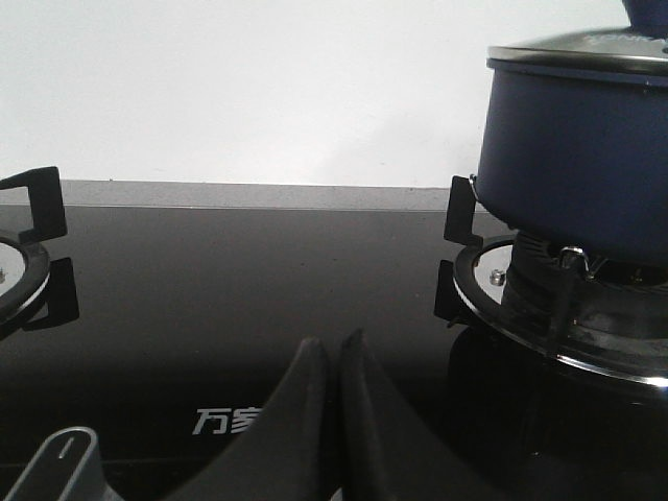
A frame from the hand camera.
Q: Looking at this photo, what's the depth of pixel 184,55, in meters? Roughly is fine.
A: 0.50
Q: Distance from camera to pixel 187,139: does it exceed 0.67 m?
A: No.
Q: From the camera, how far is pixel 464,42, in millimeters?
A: 521
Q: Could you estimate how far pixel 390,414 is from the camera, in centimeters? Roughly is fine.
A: 7
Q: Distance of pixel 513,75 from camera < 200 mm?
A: No.
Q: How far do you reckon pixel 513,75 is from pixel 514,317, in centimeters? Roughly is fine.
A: 13
